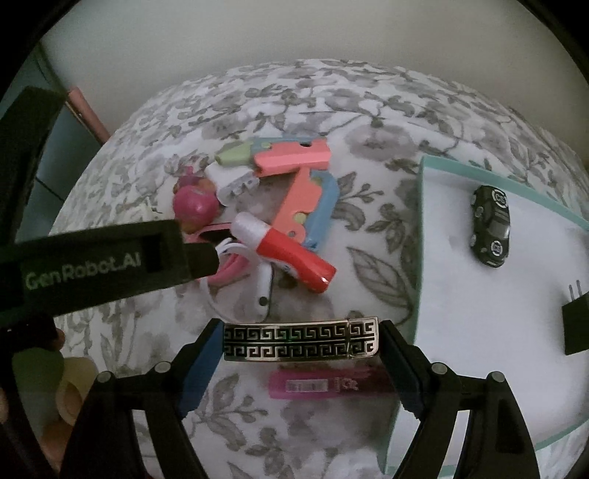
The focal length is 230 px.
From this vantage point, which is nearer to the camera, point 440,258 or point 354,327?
point 354,327

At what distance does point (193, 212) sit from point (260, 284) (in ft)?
0.27

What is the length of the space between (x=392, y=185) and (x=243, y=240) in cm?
13.7

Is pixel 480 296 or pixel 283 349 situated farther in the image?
pixel 480 296

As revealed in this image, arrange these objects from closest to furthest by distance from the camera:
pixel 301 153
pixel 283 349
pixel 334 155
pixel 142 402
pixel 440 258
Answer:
pixel 142 402
pixel 283 349
pixel 440 258
pixel 301 153
pixel 334 155

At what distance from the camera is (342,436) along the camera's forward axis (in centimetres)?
11.5

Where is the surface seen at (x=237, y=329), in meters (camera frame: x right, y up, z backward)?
(-0.030, -0.035, -0.106)

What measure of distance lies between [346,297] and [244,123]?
0.26 m

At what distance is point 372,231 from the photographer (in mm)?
169

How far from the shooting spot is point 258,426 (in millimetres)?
127

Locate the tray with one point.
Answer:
(420, 240)

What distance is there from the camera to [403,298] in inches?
5.73

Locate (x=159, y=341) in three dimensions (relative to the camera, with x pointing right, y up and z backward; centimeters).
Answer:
(-12.4, -7.2, -16.6)

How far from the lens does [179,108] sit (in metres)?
0.36

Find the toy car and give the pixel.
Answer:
(491, 226)

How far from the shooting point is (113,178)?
311 mm

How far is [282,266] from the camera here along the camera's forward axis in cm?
14.3

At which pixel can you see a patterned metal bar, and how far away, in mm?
[301, 339], 104 mm

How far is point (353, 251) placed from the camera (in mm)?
166

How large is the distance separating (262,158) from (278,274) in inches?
3.81
